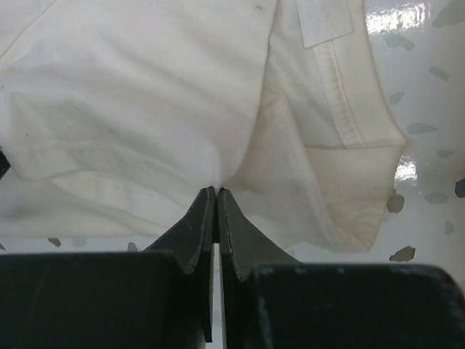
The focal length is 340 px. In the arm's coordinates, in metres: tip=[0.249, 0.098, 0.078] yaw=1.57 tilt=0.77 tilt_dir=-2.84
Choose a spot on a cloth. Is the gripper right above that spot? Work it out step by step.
Cloth: pixel (147, 74)
Going straight down, the gripper lands at: (243, 173)
Error right in the image ≈ -0.057 m
Error up in the image ≈ 0.059 m
Image right, in the arm's axes = (cos(yaw), sin(yaw)) = (cos(1.57), sin(1.57)) = (0.001, 1.000)
Image up, in the arm's axes = (-sin(yaw), cos(yaw)) = (-1.000, 0.001)
Move = error right × image right + error up × image up = -0.057 × (0.001, 1.000) + 0.059 × (-1.000, 0.001) = (-0.059, -0.057) m
Target = tip + move = (0.249, 0.098) + (-0.059, -0.057) = (0.190, 0.041) m
Length of the move = √((-0.059)² + (-0.057)²) = 0.082 m
Lined up (within 0.02 m)? 0.082 ≥ 0.02, so no
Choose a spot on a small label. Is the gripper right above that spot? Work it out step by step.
Small label: pixel (324, 10)
Going straight down, the gripper lands at: (243, 173)
Error right in the image ≈ 0.043 m
Error up in the image ≈ 0.092 m
Image right, in the arm's axes = (cos(yaw), sin(yaw)) = (cos(1.57), sin(1.57)) = (0.001, 1.000)
Image up, in the arm's axes = (-sin(yaw), cos(yaw)) = (-1.000, 0.001)
Move = error right × image right + error up × image up = 0.043 × (0.001, 1.000) + 0.092 × (-1.000, 0.001) = (-0.092, 0.043) m
Target = tip + move = (0.249, 0.098) + (-0.092, 0.043) = (0.157, 0.141) m
Length of the move = √((-0.092)² + 0.043²) = 0.102 m
Lined up (within 0.02 m)? 0.102 ≥ 0.02, so no
